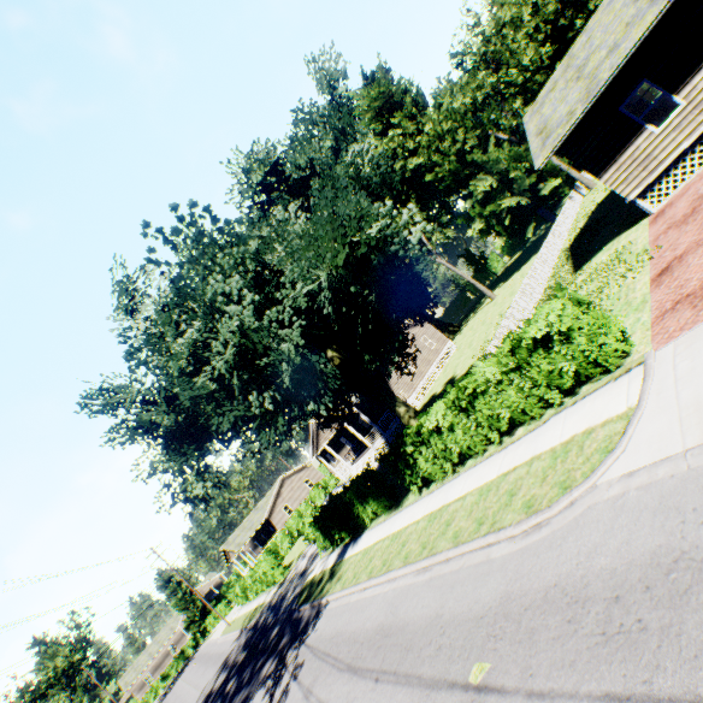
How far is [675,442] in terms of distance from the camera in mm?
5877

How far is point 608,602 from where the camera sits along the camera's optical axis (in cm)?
506

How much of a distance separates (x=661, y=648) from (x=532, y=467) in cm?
490

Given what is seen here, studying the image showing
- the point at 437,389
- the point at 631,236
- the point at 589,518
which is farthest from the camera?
the point at 437,389

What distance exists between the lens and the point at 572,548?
6.26 metres

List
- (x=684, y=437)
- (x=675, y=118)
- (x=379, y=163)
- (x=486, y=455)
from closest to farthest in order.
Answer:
(x=684, y=437) < (x=486, y=455) < (x=675, y=118) < (x=379, y=163)

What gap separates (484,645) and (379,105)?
43922mm

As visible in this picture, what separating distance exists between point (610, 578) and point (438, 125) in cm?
4215

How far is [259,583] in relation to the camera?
3652cm

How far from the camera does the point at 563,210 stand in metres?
32.1

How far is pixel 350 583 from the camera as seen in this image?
1497cm

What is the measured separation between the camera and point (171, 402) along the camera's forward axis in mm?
15673

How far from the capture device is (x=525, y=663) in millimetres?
5554

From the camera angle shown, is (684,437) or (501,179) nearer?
(684,437)

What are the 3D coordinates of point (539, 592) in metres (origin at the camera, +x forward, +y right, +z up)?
(6.24, 2.96, -3.79)

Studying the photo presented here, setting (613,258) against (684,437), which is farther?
(613,258)

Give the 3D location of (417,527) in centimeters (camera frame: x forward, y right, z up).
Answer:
(1286, 214, -575)

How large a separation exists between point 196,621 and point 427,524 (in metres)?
65.9

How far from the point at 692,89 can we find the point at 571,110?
343 cm

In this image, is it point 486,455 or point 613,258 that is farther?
point 613,258

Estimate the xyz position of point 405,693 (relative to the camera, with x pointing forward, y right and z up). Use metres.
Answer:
(7.48, 1.00, -6.42)

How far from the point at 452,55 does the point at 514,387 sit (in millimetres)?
53646

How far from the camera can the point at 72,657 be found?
46603 mm
